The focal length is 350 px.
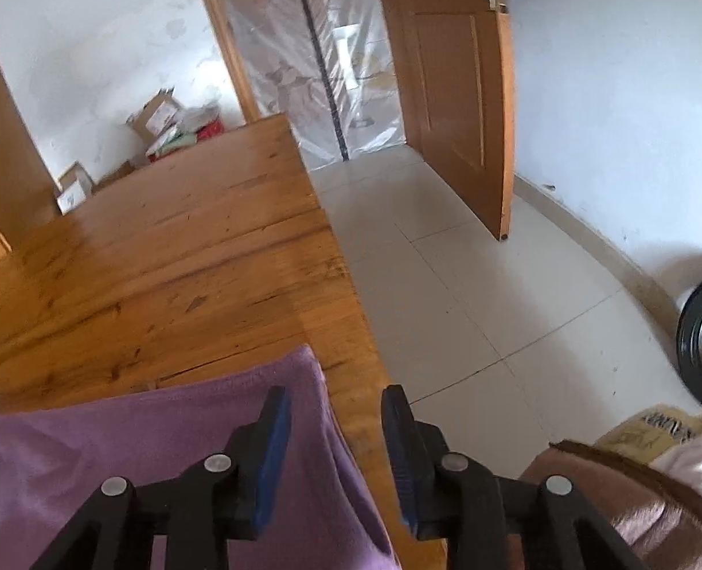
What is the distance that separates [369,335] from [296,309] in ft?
0.162

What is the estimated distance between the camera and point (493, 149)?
3.557 ft

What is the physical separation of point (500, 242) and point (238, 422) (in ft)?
4.225

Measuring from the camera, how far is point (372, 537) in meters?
0.105

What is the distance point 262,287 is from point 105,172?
1574 mm

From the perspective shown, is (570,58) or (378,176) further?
(378,176)

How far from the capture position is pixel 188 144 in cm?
111.2

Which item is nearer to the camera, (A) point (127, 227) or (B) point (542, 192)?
(A) point (127, 227)

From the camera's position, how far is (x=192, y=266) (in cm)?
26.7

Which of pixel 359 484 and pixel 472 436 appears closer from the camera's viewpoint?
pixel 359 484

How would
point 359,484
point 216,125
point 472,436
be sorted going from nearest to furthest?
1. point 359,484
2. point 472,436
3. point 216,125

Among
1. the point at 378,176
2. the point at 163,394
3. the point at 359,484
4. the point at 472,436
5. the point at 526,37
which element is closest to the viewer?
the point at 359,484

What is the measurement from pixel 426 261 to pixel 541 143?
68.1 centimetres

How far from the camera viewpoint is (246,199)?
33.2cm

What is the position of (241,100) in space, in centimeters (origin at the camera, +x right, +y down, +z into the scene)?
(-46.4, -80.9, 133.4)

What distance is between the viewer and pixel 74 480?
0.131 meters

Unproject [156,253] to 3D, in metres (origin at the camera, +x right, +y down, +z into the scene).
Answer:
(-0.184, -0.032, 0.300)

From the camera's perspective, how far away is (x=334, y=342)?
0.610ft

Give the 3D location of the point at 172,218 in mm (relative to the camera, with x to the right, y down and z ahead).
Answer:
(-192, -74, 345)

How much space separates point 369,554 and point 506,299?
3.574 feet

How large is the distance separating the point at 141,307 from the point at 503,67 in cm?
106.3

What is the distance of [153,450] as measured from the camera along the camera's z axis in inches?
5.74

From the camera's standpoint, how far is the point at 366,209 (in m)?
1.575
